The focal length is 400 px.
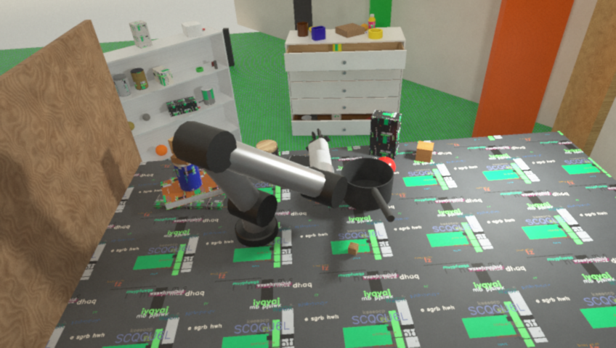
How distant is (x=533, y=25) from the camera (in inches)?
90.85

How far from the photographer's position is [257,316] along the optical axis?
0.980 meters

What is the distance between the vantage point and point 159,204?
1.332m

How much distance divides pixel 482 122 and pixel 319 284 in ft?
6.849

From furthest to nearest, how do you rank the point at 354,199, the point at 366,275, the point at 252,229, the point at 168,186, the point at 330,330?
the point at 168,186 > the point at 354,199 > the point at 252,229 > the point at 366,275 > the point at 330,330

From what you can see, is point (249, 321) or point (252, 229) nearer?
point (249, 321)

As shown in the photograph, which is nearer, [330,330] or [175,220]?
[330,330]

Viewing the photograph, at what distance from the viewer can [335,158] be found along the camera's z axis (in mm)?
1529

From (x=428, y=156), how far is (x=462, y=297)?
59.9 centimetres

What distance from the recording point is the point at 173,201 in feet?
4.271

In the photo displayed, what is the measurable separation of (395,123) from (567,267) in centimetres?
67.7

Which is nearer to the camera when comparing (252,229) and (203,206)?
(252,229)

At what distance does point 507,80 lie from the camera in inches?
98.42

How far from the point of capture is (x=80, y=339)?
0.954m

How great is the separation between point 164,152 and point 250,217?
163.7 centimetres

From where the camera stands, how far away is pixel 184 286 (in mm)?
1068

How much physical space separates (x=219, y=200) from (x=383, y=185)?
1.790 feet

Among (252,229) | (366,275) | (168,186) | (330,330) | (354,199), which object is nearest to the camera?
(330,330)

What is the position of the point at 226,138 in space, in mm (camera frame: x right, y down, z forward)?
(-184, -81, 891)

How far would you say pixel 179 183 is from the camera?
132.8 cm

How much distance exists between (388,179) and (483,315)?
524 millimetres

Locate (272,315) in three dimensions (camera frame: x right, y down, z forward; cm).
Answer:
(-8.7, 35.0, 98.1)

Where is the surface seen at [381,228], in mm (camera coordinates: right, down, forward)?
(224, 167, 1205)
